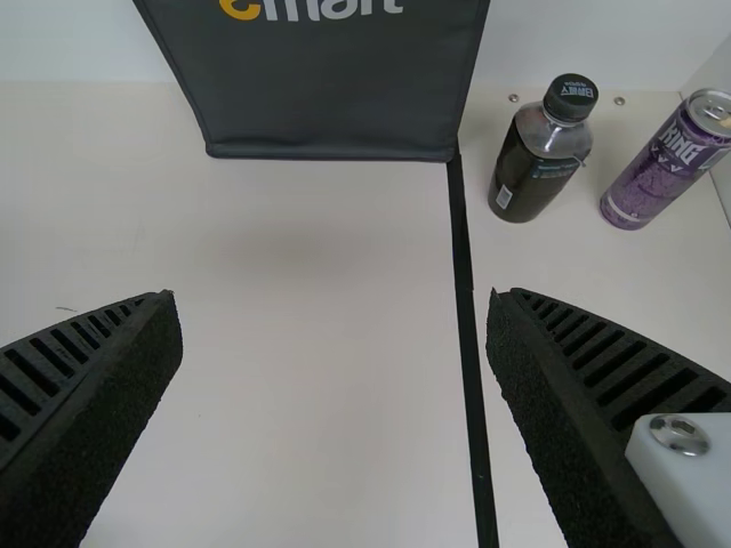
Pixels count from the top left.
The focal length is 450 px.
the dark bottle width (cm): 7.4
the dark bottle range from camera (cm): 39.6
